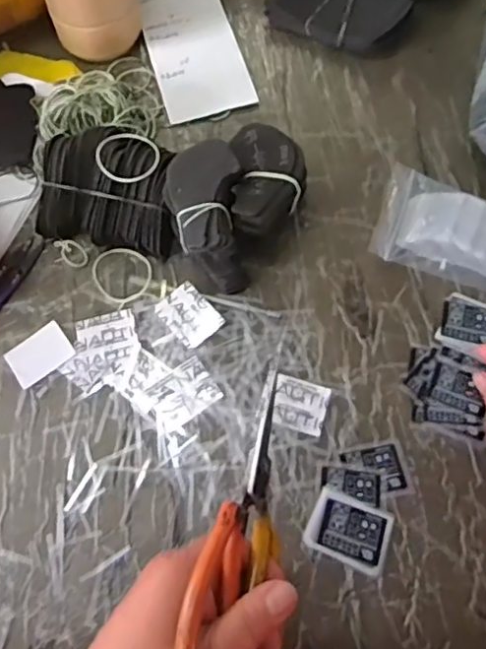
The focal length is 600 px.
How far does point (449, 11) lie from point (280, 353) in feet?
1.421

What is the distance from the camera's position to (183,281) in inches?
19.67

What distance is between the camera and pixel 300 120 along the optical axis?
1.855 feet

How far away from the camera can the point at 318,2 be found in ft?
1.959

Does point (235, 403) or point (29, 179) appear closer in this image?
point (235, 403)

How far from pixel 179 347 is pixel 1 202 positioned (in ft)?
0.710

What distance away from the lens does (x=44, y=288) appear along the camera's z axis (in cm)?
49.9

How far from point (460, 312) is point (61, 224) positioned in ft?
1.079

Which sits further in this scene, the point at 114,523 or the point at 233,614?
the point at 114,523

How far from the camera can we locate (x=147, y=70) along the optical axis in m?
0.597

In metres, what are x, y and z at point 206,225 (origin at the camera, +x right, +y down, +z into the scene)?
(-0.028, -0.074, 0.443)

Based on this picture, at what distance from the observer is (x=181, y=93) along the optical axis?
0.575 m

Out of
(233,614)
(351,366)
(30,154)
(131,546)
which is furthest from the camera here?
(30,154)

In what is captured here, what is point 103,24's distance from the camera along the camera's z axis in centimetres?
55.9

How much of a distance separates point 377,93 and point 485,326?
0.257m

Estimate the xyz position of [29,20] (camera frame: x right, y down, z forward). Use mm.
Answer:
(-232, -329, 613)

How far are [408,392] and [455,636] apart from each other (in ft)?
0.504

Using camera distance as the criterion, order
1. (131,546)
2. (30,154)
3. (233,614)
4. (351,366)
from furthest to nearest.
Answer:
(30,154), (351,366), (131,546), (233,614)

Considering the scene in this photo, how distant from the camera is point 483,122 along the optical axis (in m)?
0.518

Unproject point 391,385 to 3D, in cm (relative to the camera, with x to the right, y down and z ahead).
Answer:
(10.9, 4.4, 46.5)

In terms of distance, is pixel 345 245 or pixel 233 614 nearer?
pixel 233 614

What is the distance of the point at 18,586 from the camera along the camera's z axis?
1.350ft

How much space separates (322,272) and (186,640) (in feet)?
0.990
